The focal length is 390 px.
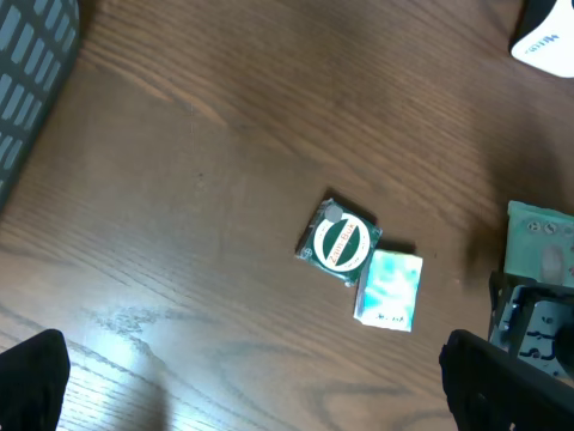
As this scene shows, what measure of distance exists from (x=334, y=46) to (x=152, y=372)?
0.380 meters

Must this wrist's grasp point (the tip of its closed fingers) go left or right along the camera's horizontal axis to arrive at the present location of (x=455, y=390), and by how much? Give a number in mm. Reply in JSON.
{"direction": "right", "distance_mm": 48}

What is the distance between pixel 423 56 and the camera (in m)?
0.432

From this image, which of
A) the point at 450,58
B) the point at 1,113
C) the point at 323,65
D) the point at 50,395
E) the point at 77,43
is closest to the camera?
the point at 50,395

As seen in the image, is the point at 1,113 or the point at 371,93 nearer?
the point at 1,113

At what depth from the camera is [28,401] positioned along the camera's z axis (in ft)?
0.257

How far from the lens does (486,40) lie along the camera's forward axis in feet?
1.469

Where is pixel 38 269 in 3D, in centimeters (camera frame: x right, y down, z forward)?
(-23.7, 5.2, 34.9)

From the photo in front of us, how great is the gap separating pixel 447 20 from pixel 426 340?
1.139 feet

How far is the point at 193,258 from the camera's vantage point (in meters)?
0.378

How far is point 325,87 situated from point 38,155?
29.3 centimetres

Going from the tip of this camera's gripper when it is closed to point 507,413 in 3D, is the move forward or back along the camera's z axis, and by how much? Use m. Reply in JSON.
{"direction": "back", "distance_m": 0.022}

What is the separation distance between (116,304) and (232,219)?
14.0cm

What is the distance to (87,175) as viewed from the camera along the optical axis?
35.9 cm

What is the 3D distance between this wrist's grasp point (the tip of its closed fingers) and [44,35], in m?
0.290

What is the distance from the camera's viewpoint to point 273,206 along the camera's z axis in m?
0.395

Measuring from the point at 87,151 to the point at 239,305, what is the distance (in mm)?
212

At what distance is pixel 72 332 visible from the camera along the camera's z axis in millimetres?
354

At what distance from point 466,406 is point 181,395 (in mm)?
349

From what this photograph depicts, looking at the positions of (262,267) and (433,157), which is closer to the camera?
(262,267)

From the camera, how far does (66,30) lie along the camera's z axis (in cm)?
29.8

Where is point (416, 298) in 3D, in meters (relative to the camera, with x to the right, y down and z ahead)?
(0.136, 0.088, 0.425)

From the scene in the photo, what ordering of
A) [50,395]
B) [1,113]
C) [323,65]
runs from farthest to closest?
[323,65]
[1,113]
[50,395]

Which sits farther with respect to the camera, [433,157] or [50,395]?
[433,157]

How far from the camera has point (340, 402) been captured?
406 mm

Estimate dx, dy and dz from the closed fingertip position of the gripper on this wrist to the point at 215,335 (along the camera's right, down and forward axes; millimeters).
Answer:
(-62, 86, 287)

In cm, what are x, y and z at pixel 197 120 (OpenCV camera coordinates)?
(-8.9, -9.5, 38.1)
